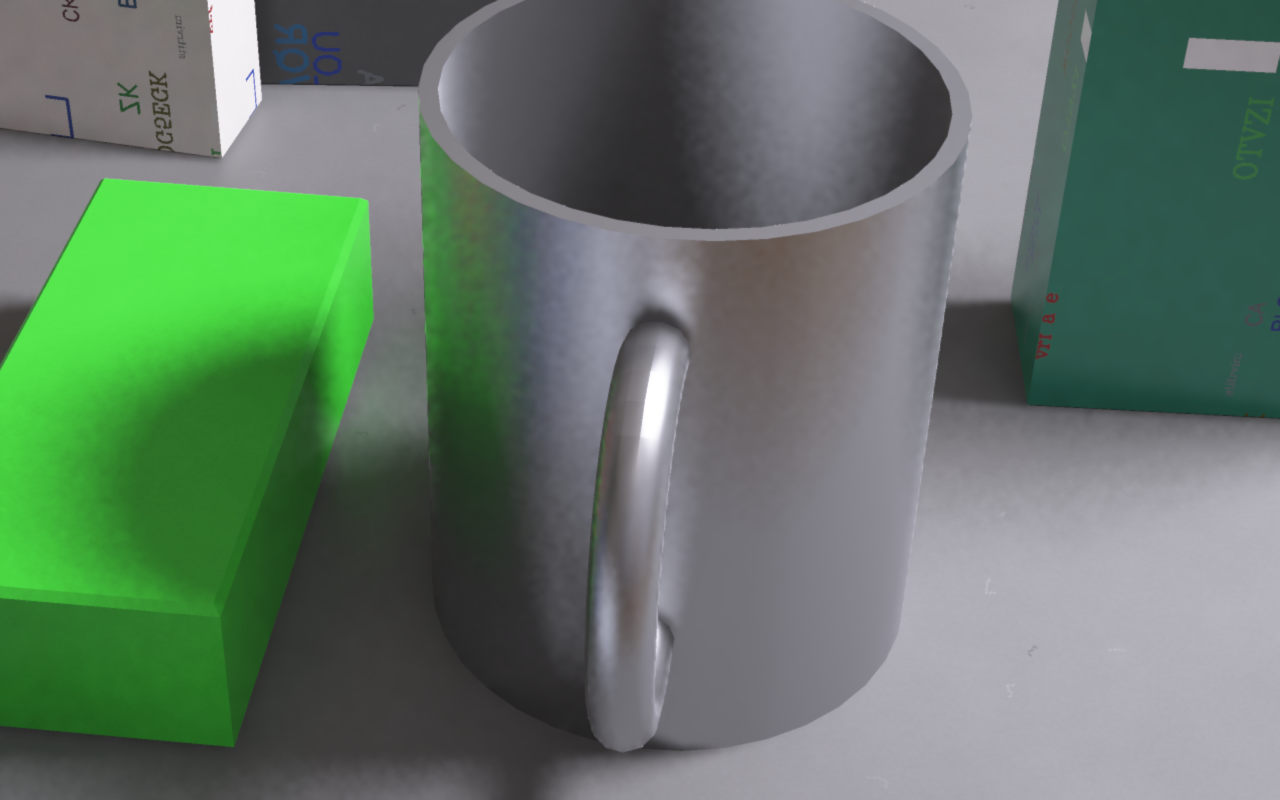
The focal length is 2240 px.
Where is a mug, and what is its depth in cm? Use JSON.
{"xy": [695, 316], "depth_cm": 31.6}
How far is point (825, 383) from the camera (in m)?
0.33
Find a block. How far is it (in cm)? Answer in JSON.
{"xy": [170, 451], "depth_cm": 37.7}
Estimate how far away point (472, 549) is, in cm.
36.4
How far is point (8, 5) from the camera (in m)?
0.50
